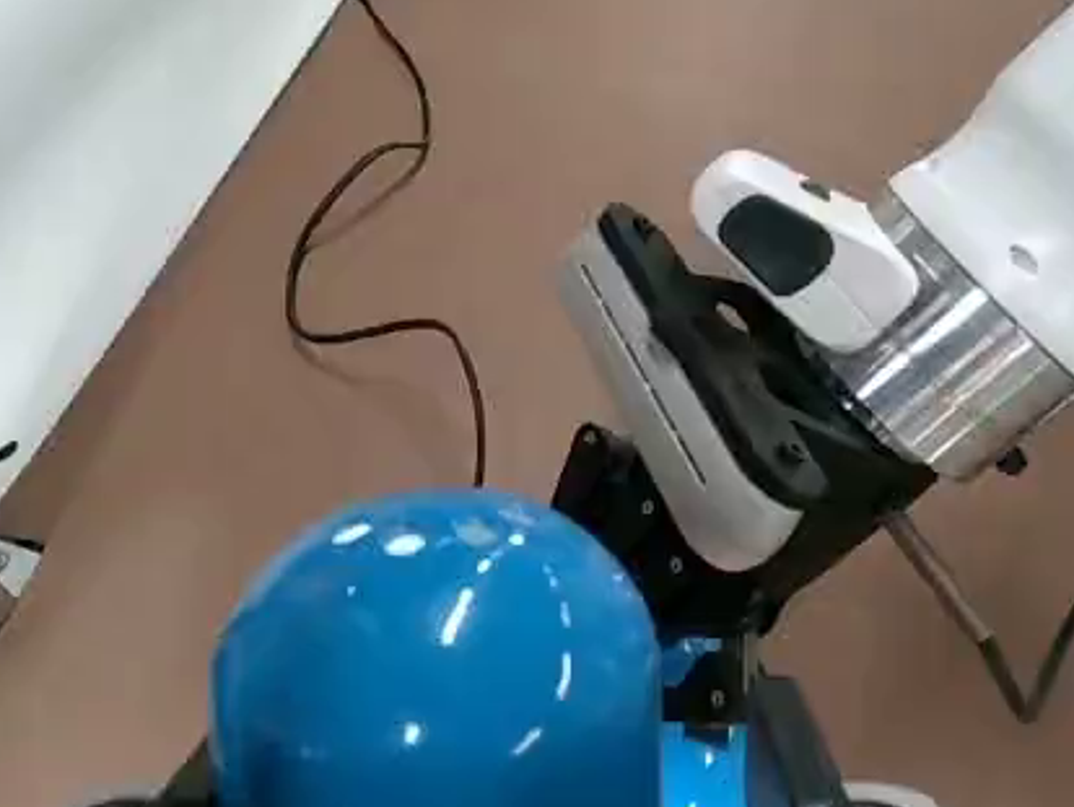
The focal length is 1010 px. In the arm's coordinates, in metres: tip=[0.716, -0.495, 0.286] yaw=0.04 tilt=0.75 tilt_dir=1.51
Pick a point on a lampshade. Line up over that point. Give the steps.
Lampshade: pixel (431, 709)
Going straight down, the gripper lands at: (533, 709)
Gap right in the picture ~ -0.012 m
Gap up in the picture ~ -0.017 m
Picture right, in the arm's axes = (cos(yaw), sin(yaw)) = (cos(0.04), sin(0.04)) = (0.999, 0.040)
Picture up, in the arm's axes = (-sin(yaw), cos(yaw)) = (-0.040, 0.999)
Move = gap right * picture right + gap up * picture up = -0.012 * (0.999, 0.040) + (-0.017) * (-0.040, 0.999) = (-0.011, -0.017) m
New position = tip + move = (0.716, -0.495) + (-0.011, -0.017) = (0.705, -0.512) m
Length of the move = sqrt((-0.011)**2 + (-0.017)**2) = 0.02025 m
Lined up already (within 0.02 m)? 0.02025 >= 0.02, so no
